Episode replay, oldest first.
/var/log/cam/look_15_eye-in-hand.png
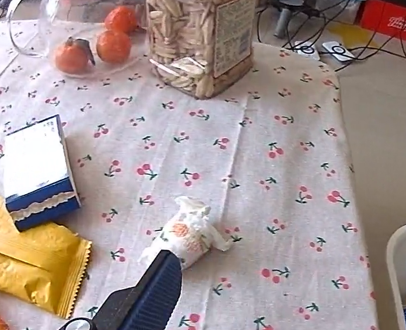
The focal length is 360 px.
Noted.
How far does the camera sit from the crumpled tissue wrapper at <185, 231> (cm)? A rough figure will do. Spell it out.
twenty-three centimetres
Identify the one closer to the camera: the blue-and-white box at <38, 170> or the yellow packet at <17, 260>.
the yellow packet
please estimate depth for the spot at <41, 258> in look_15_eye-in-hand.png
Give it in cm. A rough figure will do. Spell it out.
twenty-three centimetres
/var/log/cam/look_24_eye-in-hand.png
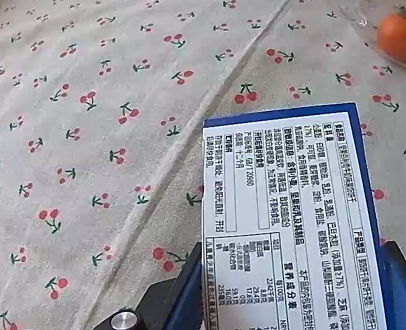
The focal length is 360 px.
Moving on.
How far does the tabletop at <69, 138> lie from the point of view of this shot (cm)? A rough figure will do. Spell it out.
twenty-three centimetres
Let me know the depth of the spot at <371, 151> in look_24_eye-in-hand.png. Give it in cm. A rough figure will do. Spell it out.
twenty centimetres
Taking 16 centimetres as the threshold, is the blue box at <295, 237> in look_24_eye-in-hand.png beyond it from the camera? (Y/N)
N
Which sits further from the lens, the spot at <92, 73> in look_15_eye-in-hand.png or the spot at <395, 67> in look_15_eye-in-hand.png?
the spot at <395, 67> in look_15_eye-in-hand.png
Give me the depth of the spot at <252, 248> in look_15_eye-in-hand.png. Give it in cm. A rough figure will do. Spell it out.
twenty-five centimetres
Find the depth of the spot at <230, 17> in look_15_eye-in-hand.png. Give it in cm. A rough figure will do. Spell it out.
twenty-nine centimetres
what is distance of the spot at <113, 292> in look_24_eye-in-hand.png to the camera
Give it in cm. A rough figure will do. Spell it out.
eighteen centimetres
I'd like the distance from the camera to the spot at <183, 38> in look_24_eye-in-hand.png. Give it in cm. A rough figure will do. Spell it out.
twenty-six centimetres
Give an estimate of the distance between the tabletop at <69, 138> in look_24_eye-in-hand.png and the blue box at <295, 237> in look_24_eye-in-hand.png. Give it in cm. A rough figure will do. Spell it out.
eighteen centimetres
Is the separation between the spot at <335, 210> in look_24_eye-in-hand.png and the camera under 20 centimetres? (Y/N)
Y
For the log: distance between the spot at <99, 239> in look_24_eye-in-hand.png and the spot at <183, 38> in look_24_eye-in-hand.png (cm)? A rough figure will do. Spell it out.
sixteen centimetres
